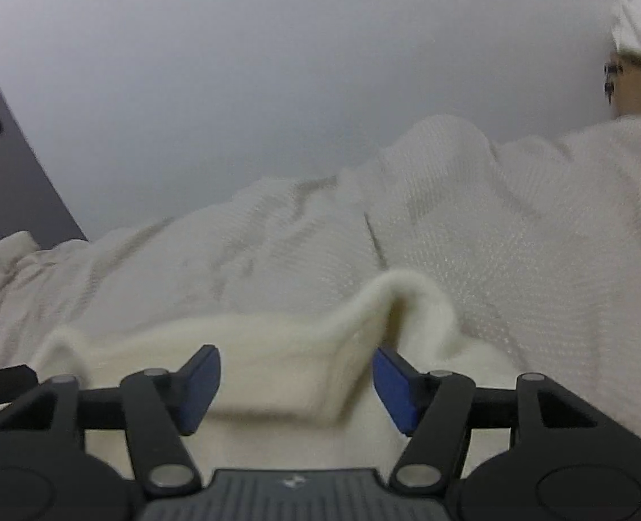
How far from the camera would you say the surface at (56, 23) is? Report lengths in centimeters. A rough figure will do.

Roughly 81 centimeters from the viewpoint.

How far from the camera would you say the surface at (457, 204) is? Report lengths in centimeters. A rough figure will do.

Roughly 36 centimeters from the viewpoint.

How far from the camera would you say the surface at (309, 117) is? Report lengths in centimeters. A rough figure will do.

Roughly 89 centimeters from the viewpoint.

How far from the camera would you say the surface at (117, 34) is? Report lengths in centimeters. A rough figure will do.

Roughly 82 centimeters from the viewpoint.

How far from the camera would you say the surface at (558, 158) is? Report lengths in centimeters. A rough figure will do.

Roughly 36 centimeters from the viewpoint.

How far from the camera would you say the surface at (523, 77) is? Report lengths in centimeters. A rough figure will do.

Roughly 73 centimeters from the viewpoint.

